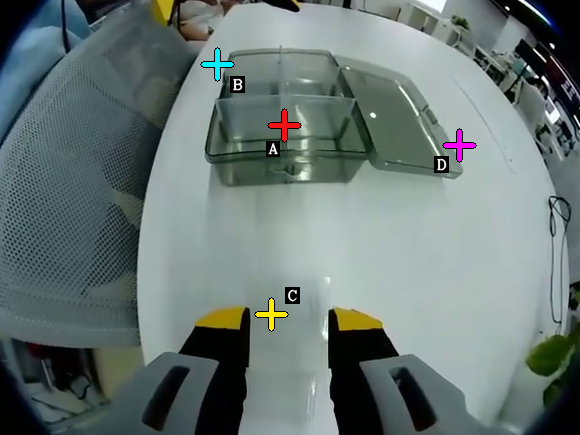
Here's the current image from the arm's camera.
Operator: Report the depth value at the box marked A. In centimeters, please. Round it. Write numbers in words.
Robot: seventeen centimetres
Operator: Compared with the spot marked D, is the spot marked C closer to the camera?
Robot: yes
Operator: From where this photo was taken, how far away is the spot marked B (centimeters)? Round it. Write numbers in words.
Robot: twenty-four centimetres
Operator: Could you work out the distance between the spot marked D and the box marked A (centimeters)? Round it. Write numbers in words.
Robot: twenty-five centimetres
